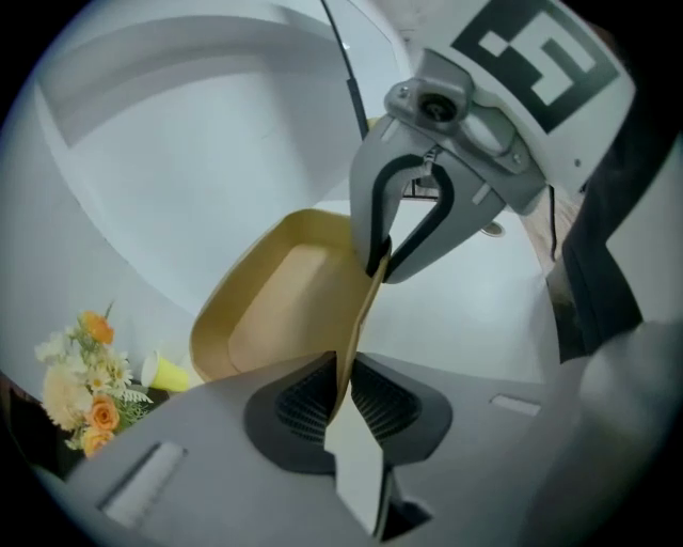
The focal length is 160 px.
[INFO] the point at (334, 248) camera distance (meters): 0.187
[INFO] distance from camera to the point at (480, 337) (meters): 0.162
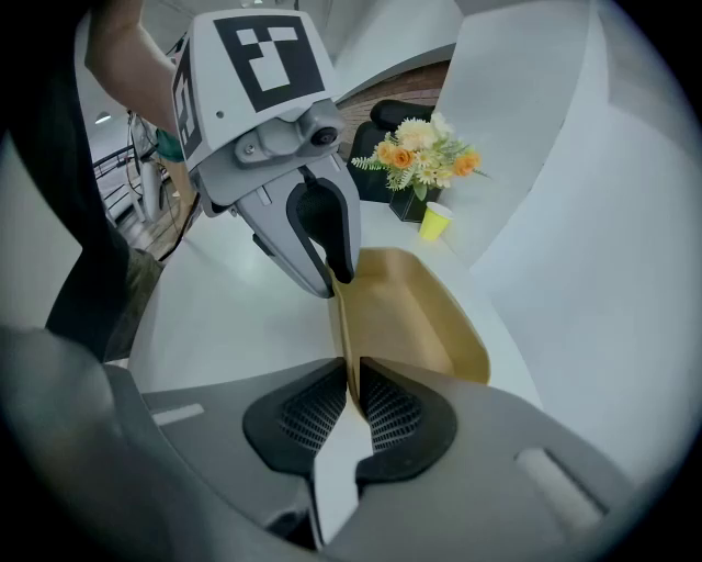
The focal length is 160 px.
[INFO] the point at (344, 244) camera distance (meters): 0.143
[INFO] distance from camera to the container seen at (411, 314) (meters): 0.169
